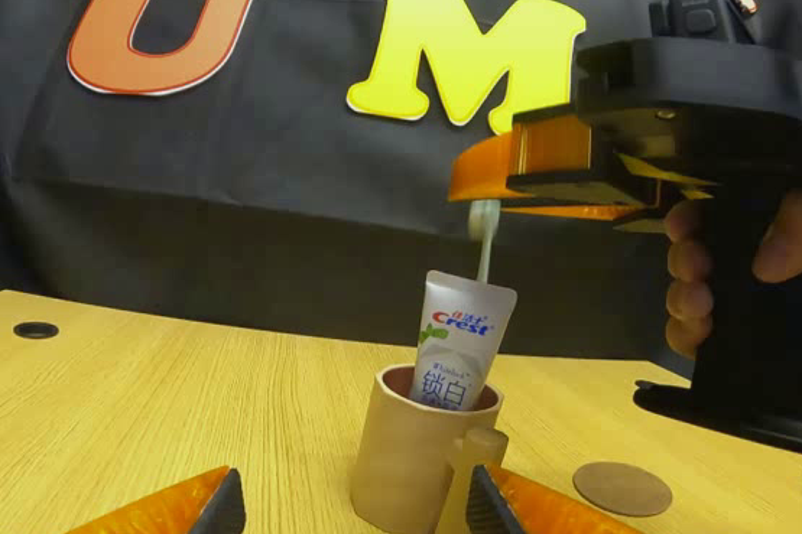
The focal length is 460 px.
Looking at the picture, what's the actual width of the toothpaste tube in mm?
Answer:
37 mm.
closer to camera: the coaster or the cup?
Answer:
The cup.
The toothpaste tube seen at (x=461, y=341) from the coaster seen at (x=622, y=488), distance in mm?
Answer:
233 mm.
